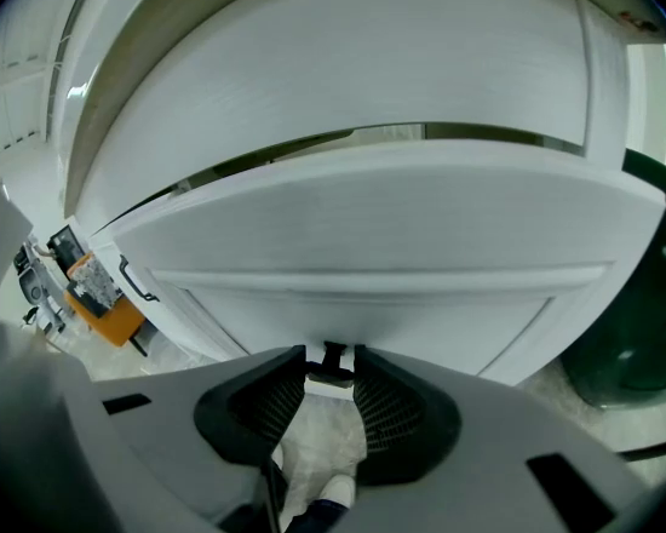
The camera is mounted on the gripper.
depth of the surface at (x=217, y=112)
73 mm
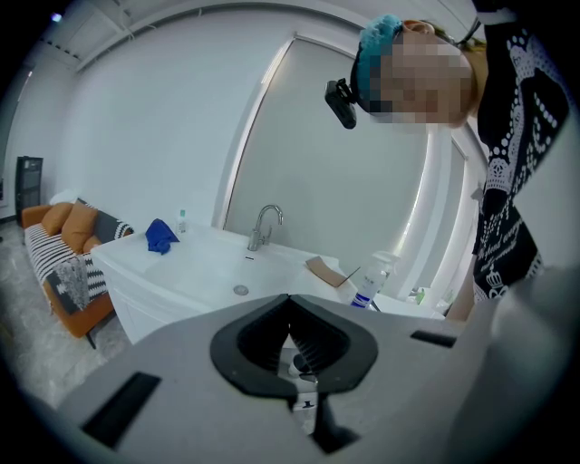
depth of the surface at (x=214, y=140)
615 mm
